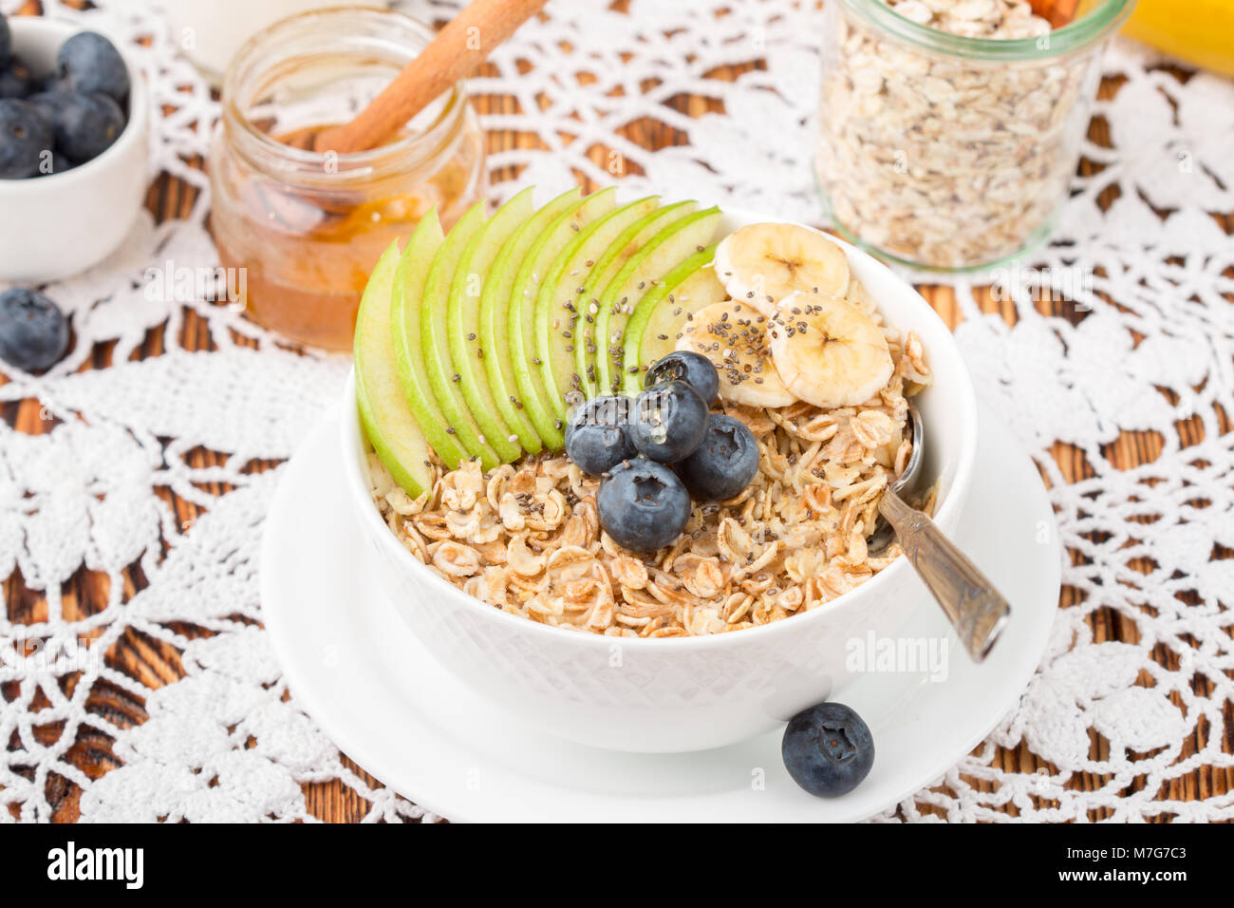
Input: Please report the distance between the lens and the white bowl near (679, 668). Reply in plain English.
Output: Roughly 37.6 cm.
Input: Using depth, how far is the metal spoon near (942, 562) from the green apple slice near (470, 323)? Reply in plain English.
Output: My estimate is 12.4 cm.
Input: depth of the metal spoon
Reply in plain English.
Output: The camera is 37.0 cm from the metal spoon.
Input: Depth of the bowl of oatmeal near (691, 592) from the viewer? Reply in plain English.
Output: 39.8 cm or so.
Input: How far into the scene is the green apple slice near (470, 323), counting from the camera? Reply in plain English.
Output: Somewhere near 43.2 cm.
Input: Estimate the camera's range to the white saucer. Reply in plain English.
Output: Somewhere near 40.7 cm.
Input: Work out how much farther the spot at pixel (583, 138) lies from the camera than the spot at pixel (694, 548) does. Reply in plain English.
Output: Around 15.8 cm deeper.
